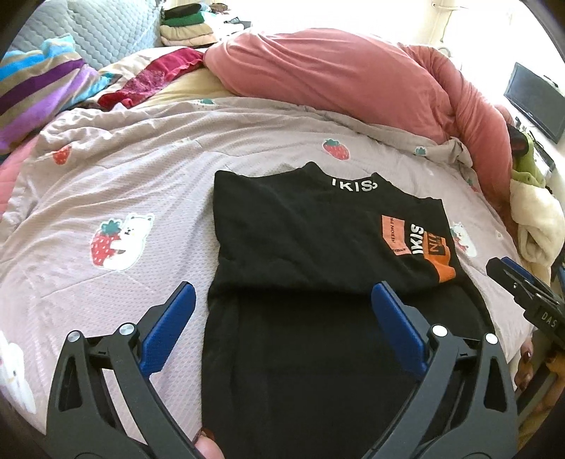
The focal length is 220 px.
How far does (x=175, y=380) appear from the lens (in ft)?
0.44

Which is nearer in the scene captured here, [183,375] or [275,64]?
[183,375]

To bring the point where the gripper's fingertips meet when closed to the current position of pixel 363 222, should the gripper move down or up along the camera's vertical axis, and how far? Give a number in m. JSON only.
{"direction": "up", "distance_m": 0.039}

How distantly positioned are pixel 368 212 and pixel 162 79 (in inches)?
29.61

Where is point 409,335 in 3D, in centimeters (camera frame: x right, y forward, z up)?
(5.1, 6.8, -4.4)

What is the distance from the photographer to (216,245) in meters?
0.23

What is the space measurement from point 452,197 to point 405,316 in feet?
1.67

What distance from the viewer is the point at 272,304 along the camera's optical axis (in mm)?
193

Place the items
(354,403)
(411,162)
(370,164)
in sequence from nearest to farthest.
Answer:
(354,403) < (370,164) < (411,162)

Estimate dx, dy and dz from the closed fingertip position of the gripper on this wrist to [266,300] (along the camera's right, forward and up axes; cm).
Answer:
(-1.5, 6.3, -3.5)

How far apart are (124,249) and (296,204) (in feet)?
0.74

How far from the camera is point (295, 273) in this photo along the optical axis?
0.20 meters

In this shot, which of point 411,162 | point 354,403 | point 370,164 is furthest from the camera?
point 411,162

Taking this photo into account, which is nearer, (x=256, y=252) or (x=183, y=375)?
(x=183, y=375)

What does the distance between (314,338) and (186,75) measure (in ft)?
2.98

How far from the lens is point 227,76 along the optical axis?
0.48 metres

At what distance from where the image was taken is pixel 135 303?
17.1cm

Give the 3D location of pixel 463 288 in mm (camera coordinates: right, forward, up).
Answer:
(289, 245, -101)

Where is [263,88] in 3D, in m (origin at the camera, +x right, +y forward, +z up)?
(-0.048, 0.477, 0.350)

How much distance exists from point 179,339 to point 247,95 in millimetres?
563

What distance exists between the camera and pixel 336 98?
0.46 metres

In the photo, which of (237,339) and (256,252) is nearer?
(237,339)

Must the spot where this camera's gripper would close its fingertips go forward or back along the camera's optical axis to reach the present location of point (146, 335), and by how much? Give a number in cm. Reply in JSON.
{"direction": "back", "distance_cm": 6.6}

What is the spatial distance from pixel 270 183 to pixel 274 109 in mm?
293

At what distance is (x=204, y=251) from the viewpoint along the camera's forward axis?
223mm

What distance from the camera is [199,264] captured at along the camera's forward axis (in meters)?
0.21

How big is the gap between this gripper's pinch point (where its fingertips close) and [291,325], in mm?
78
